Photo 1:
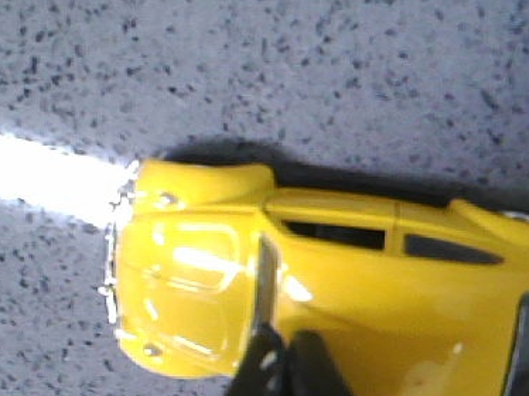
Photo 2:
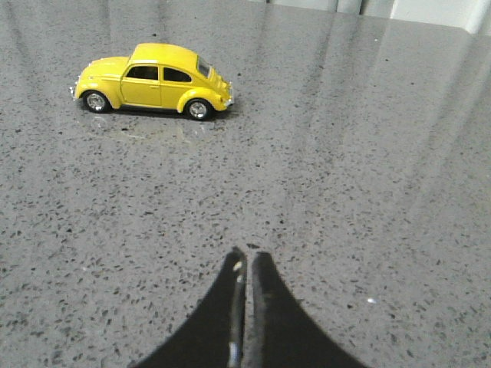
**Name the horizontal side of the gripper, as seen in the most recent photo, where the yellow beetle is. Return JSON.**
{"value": "left"}

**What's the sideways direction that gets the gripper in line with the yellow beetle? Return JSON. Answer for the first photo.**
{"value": "right"}

